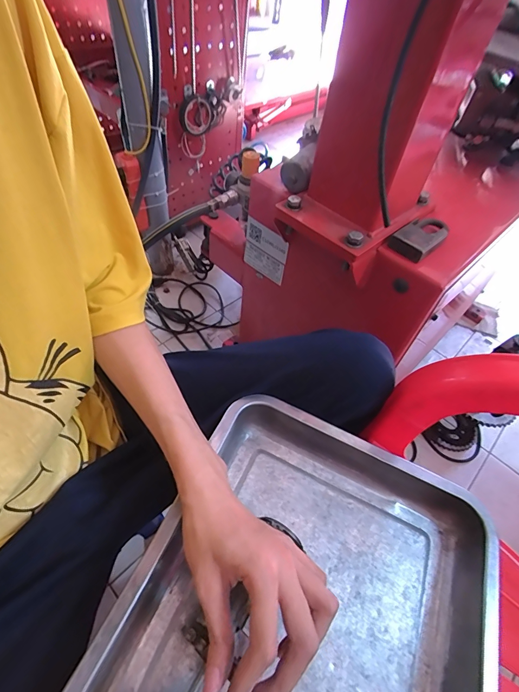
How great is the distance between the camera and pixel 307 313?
64.3 cm

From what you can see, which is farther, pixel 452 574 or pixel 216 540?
pixel 452 574

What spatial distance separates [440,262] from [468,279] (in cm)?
75.5

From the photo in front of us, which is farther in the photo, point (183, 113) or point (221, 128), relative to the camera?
point (221, 128)

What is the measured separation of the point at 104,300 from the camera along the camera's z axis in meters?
0.345

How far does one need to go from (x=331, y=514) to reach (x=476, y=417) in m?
0.555

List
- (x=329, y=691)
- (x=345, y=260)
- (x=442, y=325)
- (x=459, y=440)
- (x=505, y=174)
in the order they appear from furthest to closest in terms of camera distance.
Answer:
(x=442, y=325)
(x=459, y=440)
(x=505, y=174)
(x=345, y=260)
(x=329, y=691)

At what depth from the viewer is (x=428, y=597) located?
34.3cm

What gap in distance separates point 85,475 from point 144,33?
0.849 metres

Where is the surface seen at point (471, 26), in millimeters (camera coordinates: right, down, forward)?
(246, -371, 413)

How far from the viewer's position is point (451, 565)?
14.13 inches

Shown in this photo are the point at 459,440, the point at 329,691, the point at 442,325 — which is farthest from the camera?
the point at 442,325

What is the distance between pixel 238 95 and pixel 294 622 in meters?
1.261

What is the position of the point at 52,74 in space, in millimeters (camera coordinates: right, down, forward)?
(-127, -167, 218)

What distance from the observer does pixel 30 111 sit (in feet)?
0.696

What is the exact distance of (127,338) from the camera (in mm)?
339

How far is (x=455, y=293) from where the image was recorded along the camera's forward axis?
47.10 inches

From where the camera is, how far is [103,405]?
15.96 inches

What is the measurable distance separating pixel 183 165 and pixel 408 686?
4.167ft

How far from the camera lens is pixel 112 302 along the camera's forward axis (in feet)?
1.139

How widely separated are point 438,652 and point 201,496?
0.257 m

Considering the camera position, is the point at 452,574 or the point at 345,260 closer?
the point at 452,574

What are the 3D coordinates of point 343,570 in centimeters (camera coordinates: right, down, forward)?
(8.2, 21.9, 34.7)
